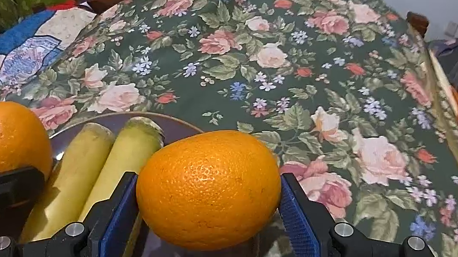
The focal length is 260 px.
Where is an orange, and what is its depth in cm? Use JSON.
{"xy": [208, 191], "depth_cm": 9.2}
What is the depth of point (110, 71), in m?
0.302
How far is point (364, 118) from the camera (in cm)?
21.0
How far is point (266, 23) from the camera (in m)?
0.337
